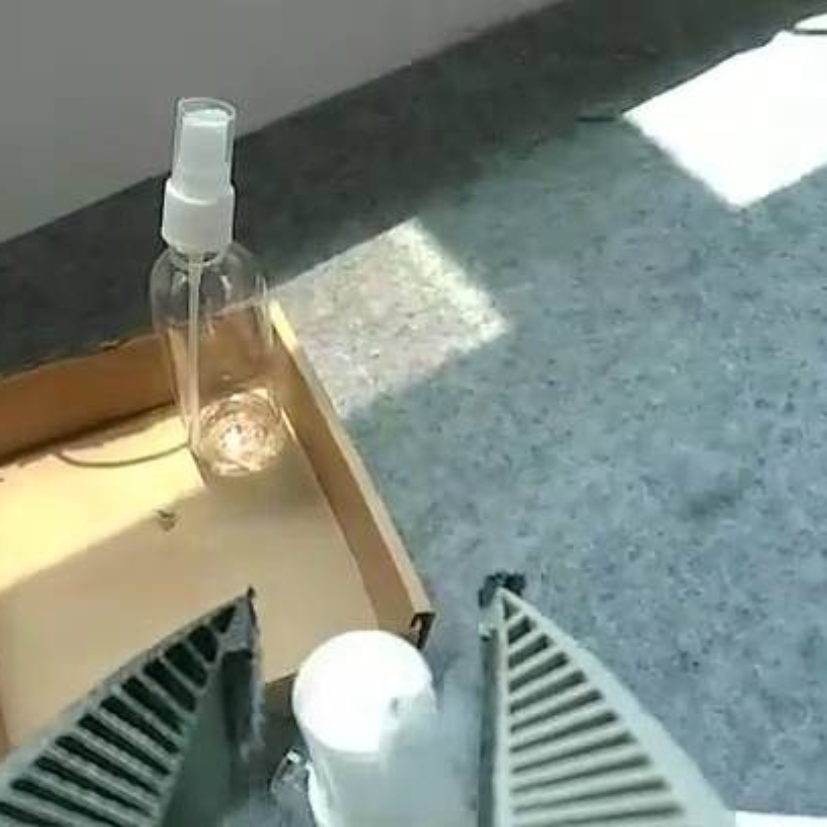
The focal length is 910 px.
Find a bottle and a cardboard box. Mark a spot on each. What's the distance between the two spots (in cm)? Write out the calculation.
Bottle: at (211, 323), depth ≈ 32.0 cm
Cardboard box: at (76, 536), depth ≈ 36.3 cm
Gap across the image ≈ 9.6 cm
Depth gap = 36.3 - 32.0 = 4.3 cm
Total distance = √(gap across the image² + depth gap²) = √(9.6² + 4.3²) = 10.5 cm
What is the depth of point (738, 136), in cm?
47.7
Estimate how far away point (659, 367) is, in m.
0.395
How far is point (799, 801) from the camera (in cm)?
29.5
